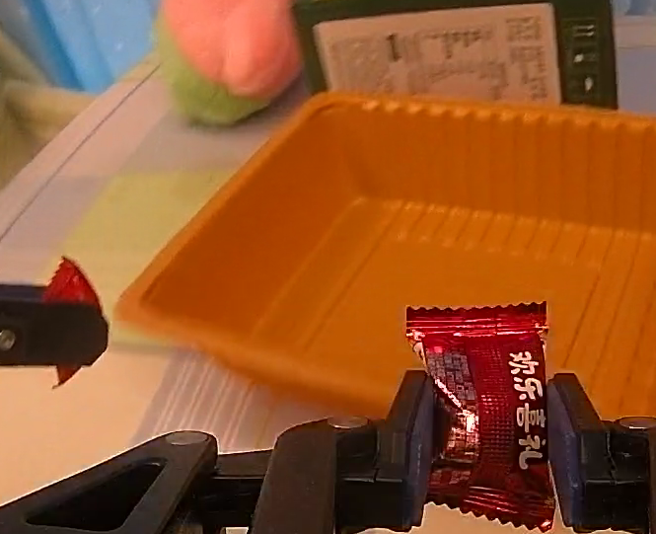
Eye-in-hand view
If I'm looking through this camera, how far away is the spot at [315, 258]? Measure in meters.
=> 0.451 m.
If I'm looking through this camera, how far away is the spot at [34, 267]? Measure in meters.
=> 0.540 m.
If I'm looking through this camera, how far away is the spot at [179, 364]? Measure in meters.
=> 0.425 m.
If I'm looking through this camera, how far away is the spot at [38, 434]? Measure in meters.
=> 0.412 m.
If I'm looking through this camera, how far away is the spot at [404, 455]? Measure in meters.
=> 0.097 m.
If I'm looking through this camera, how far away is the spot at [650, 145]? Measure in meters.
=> 0.354 m.
